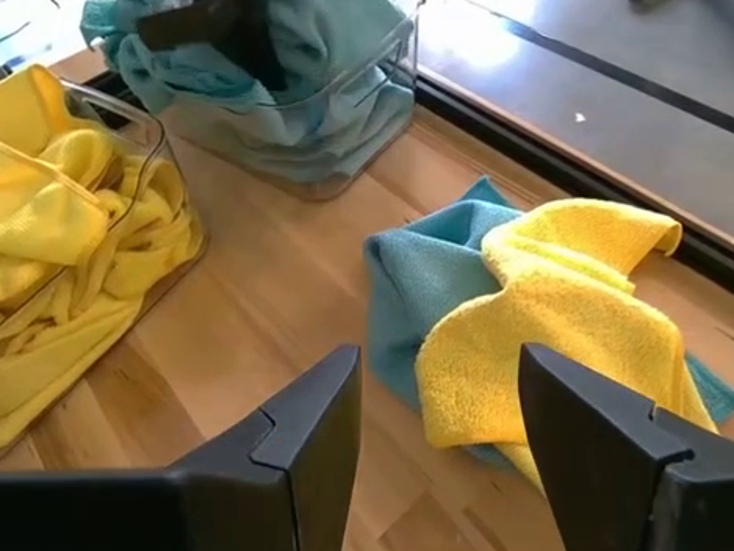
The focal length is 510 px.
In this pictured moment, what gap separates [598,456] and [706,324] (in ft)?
1.018

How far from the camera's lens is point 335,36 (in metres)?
0.356

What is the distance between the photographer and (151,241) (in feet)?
1.219

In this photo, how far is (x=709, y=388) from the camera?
0.287 meters

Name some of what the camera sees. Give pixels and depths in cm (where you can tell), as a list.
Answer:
- yellow towel (546, 340)
- table (280, 293): 38.6 cm

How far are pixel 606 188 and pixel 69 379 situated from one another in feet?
1.339

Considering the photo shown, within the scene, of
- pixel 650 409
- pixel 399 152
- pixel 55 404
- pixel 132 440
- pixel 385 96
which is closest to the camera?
pixel 650 409

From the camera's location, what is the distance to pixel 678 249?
0.342 metres

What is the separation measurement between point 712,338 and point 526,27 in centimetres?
207.6

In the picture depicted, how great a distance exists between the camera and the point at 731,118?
157.6cm

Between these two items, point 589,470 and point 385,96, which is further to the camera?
point 385,96

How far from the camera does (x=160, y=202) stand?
366mm

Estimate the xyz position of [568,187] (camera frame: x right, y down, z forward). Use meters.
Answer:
(0.161, -0.070, 0.393)

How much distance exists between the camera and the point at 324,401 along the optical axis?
77 millimetres

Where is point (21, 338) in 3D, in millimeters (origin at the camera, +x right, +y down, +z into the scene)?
(-209, 39, 319)

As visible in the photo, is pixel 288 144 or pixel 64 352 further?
pixel 288 144

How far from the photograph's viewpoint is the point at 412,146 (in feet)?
1.504

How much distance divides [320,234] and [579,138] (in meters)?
1.484
